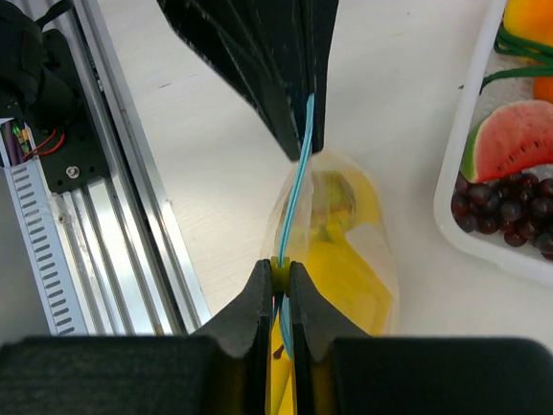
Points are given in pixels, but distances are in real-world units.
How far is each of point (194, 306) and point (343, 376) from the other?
0.395 m

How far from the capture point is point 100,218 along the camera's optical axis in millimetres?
429

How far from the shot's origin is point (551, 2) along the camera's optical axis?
0.355m

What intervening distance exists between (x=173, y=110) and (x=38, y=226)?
20.4cm

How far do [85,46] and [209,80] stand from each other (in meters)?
0.168

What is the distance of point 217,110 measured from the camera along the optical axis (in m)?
0.441

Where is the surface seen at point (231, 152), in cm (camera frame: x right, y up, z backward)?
(-5.1, 6.2, -43.0)

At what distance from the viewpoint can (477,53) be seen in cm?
31.8

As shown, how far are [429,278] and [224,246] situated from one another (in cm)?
22.2

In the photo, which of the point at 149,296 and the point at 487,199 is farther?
the point at 149,296

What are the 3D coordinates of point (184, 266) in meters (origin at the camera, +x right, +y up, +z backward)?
(-0.101, -0.065, -0.412)

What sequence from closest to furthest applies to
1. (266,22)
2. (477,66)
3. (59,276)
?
(266,22) → (477,66) → (59,276)

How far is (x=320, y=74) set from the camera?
0.136 m

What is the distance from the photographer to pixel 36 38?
355 millimetres

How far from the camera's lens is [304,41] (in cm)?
12.6

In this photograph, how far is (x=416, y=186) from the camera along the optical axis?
406 millimetres

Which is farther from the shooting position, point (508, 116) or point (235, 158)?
point (235, 158)

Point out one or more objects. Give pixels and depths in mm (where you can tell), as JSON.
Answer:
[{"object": "zipper", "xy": [299, 173]}, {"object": "bag", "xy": [345, 265], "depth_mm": 239}]
